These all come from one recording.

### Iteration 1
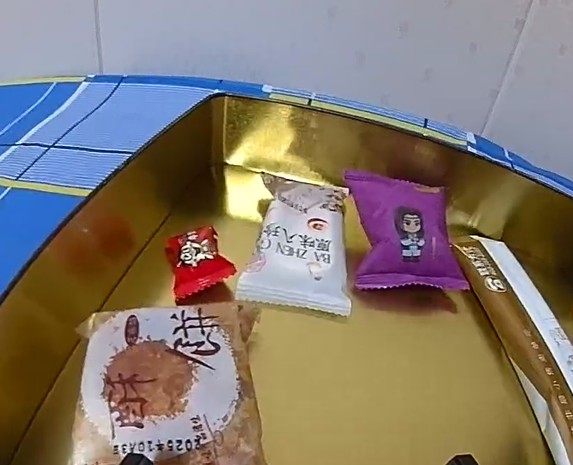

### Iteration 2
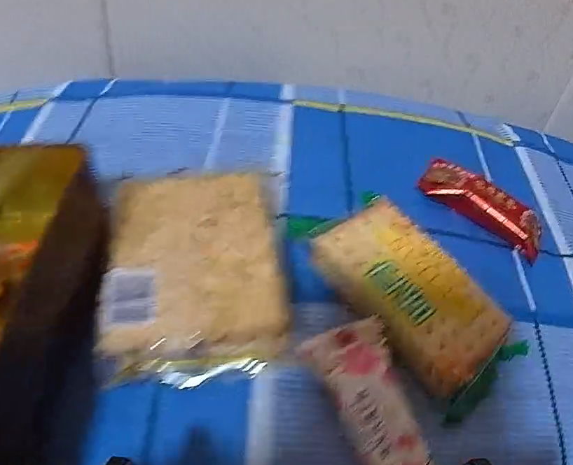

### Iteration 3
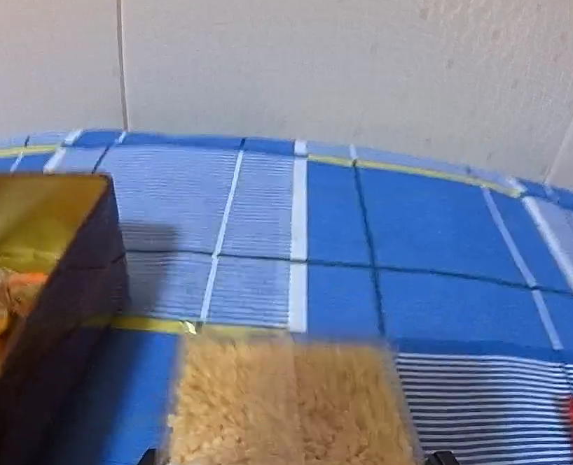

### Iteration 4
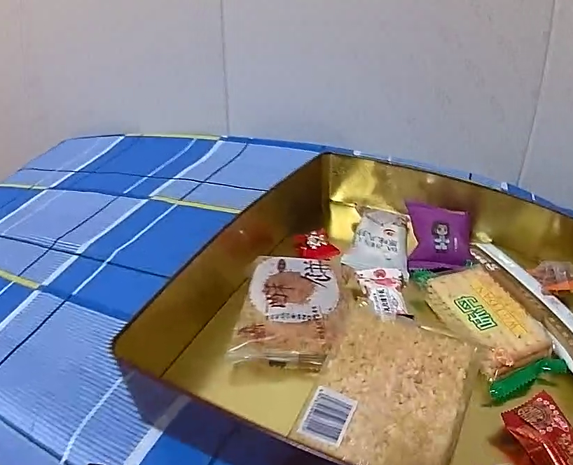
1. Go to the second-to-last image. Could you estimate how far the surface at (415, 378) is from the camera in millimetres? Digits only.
160
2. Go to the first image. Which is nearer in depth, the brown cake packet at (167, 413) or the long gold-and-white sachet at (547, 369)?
brown cake packet
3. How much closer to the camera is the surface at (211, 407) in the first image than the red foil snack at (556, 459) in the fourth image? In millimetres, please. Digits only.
27
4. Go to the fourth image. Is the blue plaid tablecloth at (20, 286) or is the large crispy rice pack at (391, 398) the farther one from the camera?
blue plaid tablecloth
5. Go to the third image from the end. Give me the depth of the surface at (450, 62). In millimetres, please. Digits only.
325
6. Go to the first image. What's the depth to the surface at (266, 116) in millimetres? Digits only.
244
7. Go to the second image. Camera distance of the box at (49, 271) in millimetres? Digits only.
137
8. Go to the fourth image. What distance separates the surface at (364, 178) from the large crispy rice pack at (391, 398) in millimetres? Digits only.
237
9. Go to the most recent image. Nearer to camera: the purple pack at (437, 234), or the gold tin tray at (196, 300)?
gold tin tray
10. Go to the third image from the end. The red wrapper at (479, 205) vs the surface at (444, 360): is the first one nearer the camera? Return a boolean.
false
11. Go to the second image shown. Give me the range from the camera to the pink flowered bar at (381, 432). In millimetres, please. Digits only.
134
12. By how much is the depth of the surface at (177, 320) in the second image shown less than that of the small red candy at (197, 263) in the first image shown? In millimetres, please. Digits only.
37
